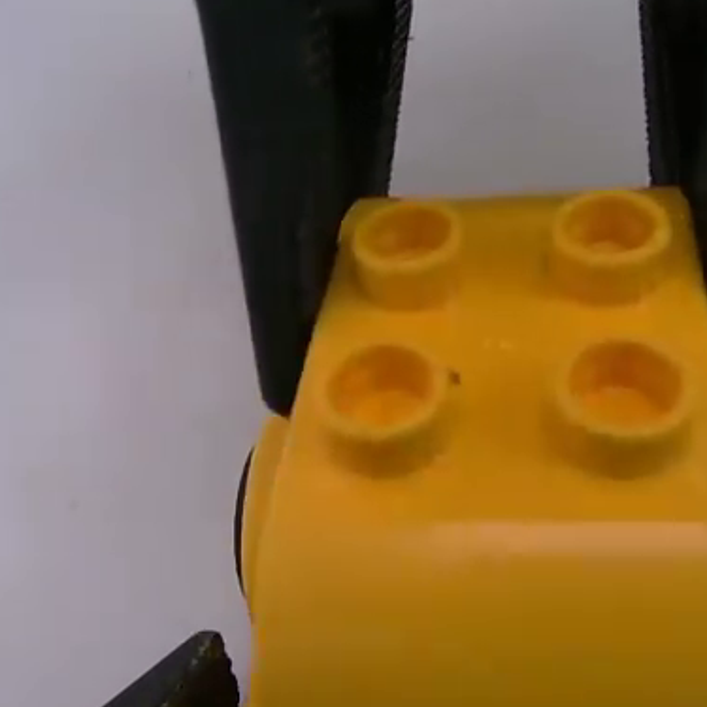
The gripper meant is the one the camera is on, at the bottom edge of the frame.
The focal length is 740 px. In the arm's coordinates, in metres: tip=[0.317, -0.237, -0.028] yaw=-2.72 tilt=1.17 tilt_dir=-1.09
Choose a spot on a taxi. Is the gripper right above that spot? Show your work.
Taxi: at (515, 674)
Going straight down, the gripper lands at: (451, 675)
Gap right in the image ~ 0.011 m
Gap up in the image ~ -0.018 m
Image right, in the arm's axes = (cos(yaw), sin(yaw)) = (cos(-2.72), sin(-2.72)) = (-0.912, -0.409)
Image up, in the arm's axes = (-sin(yaw), cos(yaw)) = (0.409, -0.912)
Move = gap right * image right + gap up * image up = 0.011 * (-0.912, -0.409) + (-0.018) * (0.409, -0.912) = (-0.017, 0.012) m
New position = tip + move = (0.317, -0.237) + (-0.017, 0.012) = (0.300, -0.225) m
Length of the move = sqrt((-0.017)**2 + 0.012**2) = 0.021 m
Lined up (within 0.02 m)? 0.021 >= 0.02, so no
